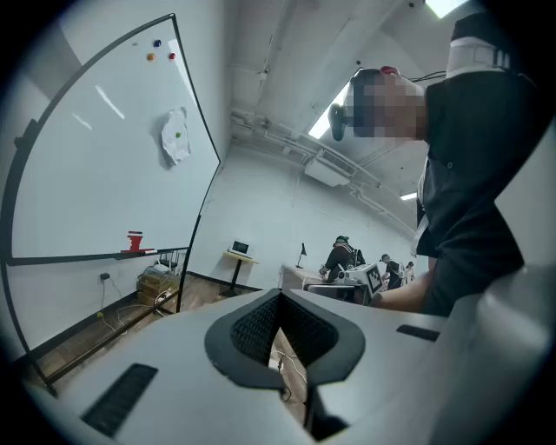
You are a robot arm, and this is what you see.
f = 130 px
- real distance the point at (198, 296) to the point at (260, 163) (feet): 9
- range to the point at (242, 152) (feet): 9
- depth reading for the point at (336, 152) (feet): 7
